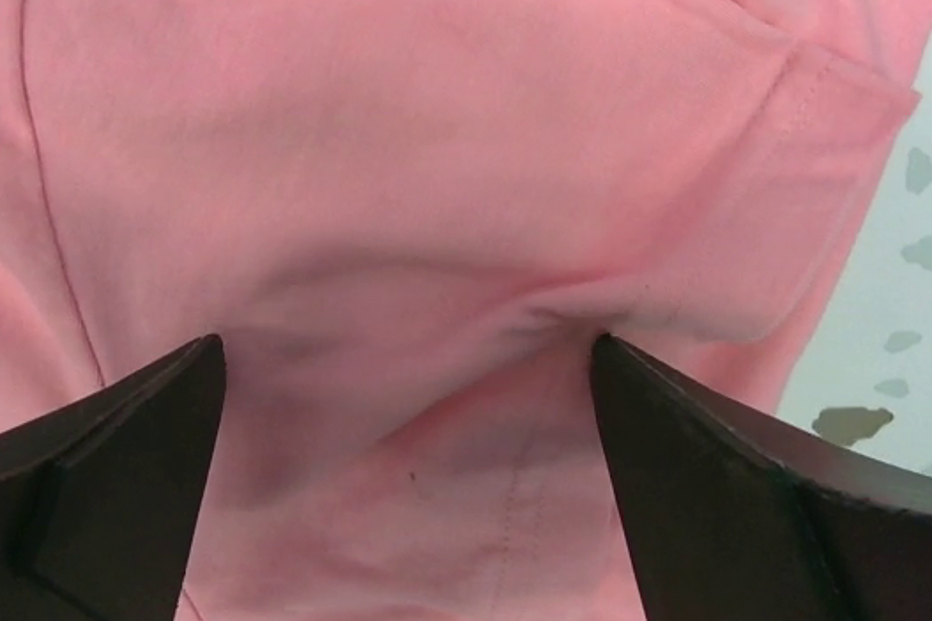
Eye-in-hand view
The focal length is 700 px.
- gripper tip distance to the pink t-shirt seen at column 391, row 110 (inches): 2
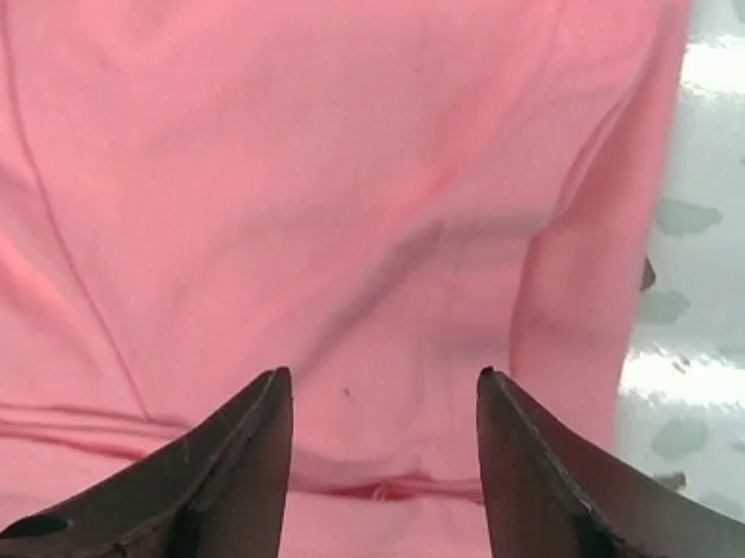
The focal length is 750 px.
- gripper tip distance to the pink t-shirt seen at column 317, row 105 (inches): 4
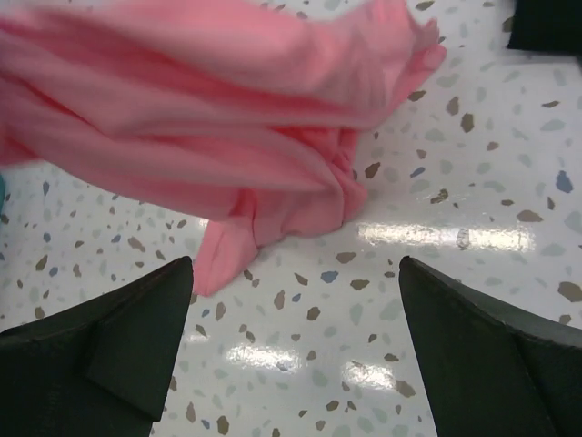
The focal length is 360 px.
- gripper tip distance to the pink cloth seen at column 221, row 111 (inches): 4
